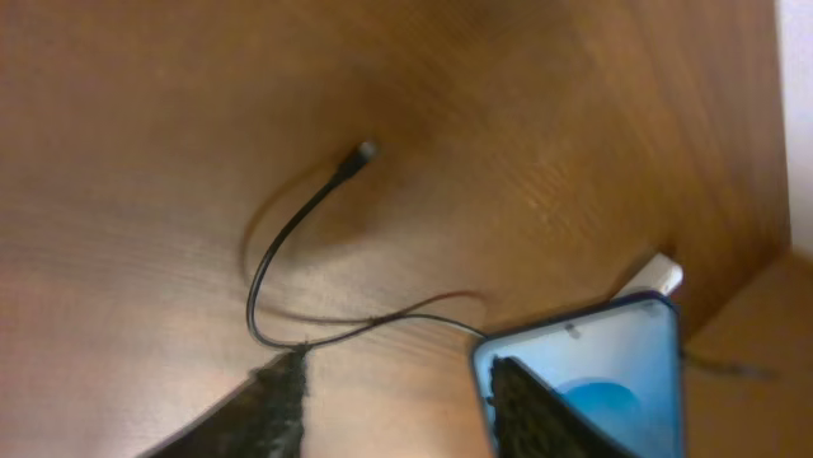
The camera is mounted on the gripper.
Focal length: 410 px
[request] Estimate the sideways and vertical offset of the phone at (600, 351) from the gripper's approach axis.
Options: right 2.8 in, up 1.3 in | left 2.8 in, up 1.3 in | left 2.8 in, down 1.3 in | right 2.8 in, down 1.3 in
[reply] right 2.8 in, down 1.3 in
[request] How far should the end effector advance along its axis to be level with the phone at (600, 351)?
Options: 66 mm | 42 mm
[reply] 42 mm
